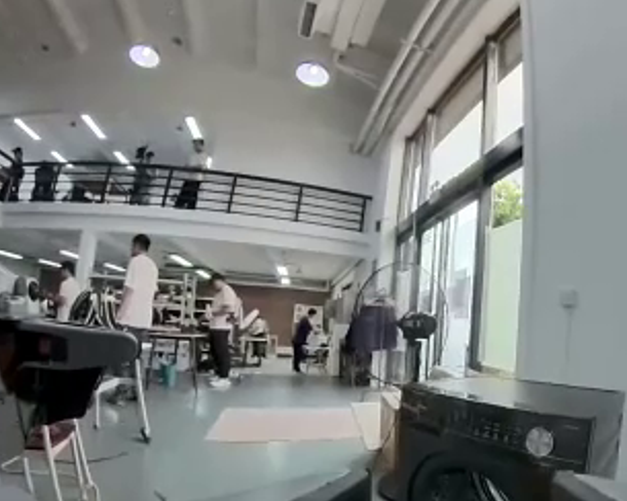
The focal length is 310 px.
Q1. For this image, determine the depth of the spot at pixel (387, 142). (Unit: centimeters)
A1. That's 591.8 cm.

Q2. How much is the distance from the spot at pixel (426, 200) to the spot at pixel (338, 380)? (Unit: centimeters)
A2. ~336.9 cm

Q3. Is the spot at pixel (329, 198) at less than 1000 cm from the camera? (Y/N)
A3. Y

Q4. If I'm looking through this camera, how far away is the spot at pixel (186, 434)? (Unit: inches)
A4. Roughly 99.7 in.

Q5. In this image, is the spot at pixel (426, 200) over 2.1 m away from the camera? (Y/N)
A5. Y

